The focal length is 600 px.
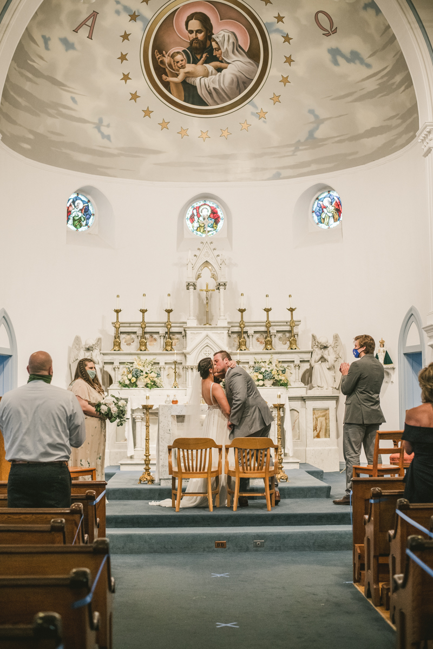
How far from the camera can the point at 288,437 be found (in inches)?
368

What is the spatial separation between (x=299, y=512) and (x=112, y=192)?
8.70m

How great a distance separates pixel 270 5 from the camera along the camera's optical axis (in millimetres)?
11211

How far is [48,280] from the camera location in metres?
11.8

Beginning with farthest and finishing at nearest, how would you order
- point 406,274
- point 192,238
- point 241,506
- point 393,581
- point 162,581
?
point 192,238, point 406,274, point 241,506, point 162,581, point 393,581

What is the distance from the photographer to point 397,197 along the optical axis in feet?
37.3

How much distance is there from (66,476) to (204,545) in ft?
7.42

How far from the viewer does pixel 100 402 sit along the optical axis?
20.7ft

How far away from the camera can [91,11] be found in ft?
36.0

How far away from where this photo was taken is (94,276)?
12.5 m

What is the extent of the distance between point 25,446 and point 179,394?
6.51 metres

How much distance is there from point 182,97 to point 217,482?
872cm

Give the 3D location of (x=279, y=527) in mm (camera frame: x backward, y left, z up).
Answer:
(-5965, -626, -2036)

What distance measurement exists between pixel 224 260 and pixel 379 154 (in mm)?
3694

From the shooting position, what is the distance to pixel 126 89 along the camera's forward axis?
12.0m

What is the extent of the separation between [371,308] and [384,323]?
0.46 meters

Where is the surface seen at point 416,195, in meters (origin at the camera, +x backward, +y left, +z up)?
(-10.77, -3.62, 2.33)

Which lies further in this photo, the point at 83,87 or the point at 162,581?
the point at 83,87

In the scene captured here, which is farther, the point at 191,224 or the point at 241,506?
the point at 191,224

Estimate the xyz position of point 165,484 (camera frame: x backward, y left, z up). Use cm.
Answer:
(-736, 63, -198)

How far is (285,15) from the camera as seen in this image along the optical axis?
37.0 ft

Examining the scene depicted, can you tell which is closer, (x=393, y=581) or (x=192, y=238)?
(x=393, y=581)

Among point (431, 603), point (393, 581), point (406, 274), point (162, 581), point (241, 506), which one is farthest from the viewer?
point (406, 274)
